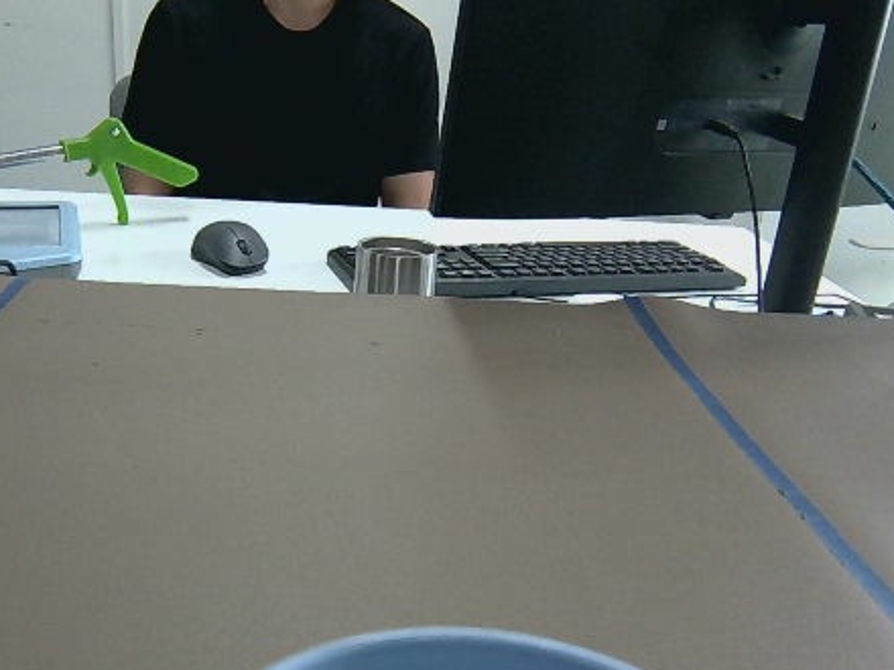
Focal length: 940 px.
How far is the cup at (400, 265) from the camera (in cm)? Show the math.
True size ≈ 5.5 cm
Edges: (356, 264), (436, 267)
Size in the image = √((436 - 356)² + (267 - 264)²) = 80 px
Depth = focal length × true size / size in the image = 940 × 5.5 / 80 = 64.6 cm
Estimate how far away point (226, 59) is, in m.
1.379
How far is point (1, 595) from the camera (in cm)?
31.3
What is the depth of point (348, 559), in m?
0.345
